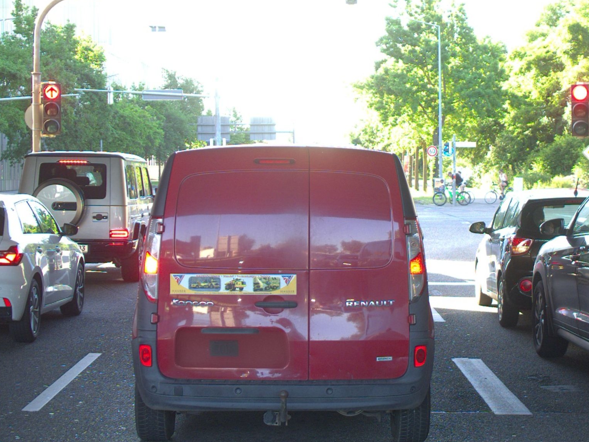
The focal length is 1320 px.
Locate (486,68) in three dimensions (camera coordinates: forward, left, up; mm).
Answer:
(75098, -10962, 8661)

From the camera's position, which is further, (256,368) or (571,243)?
(571,243)

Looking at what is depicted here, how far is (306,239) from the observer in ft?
23.9

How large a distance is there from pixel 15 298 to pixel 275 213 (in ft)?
17.7

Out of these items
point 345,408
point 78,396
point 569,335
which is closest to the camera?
point 345,408

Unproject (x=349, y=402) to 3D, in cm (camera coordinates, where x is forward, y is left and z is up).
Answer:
(722, -30, -99)

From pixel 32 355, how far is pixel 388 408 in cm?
543

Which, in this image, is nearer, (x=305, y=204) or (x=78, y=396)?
(x=305, y=204)

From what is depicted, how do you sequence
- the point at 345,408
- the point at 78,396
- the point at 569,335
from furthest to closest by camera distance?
the point at 569,335 > the point at 78,396 > the point at 345,408

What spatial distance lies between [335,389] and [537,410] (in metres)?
2.47

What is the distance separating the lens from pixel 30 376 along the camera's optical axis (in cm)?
1056

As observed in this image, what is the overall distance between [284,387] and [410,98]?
72.6 meters

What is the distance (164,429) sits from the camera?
7534 mm

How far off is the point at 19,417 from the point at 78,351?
3.41 meters

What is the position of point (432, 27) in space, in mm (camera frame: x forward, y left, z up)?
(76221, -8006, 11161)

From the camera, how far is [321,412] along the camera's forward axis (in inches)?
284

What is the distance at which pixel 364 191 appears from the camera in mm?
7367

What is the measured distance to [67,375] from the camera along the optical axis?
10620 millimetres

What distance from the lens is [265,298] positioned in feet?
23.7

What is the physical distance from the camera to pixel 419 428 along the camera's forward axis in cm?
759

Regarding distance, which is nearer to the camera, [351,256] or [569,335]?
[351,256]

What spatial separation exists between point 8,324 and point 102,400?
3.06 metres

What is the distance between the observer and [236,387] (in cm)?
726
